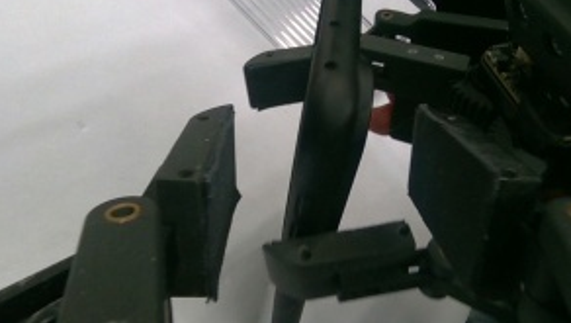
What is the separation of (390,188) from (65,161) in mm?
219

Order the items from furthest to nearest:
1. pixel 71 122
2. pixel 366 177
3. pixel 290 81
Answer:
pixel 366 177 → pixel 71 122 → pixel 290 81

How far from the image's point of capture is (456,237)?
0.083 metres

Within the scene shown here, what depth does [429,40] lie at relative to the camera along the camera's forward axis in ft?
0.584

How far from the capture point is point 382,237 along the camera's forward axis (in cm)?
11.6

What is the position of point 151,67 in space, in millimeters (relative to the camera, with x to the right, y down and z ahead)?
(-88, -62, 274)

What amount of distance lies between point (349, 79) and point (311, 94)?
0.010m

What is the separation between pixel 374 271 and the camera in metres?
0.114

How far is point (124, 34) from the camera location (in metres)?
0.276

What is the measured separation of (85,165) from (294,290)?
0.512 ft

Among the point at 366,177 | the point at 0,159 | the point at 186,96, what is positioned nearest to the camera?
the point at 0,159

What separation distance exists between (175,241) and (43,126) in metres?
0.186

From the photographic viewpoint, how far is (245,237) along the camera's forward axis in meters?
0.248

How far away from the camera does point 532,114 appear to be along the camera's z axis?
0.440ft

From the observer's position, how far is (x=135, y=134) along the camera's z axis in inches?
9.69

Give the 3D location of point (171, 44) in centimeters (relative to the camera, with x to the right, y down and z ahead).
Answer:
(-8.0, -8.2, 29.1)

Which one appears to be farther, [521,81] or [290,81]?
[290,81]

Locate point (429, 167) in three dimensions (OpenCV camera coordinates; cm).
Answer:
(3.1, 0.1, 9.3)

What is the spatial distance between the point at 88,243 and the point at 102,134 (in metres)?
0.189

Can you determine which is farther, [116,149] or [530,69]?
[116,149]

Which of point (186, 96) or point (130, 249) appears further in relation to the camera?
point (186, 96)

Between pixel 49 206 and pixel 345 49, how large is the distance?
17.2 cm

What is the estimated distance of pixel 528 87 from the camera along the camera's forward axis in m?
0.142
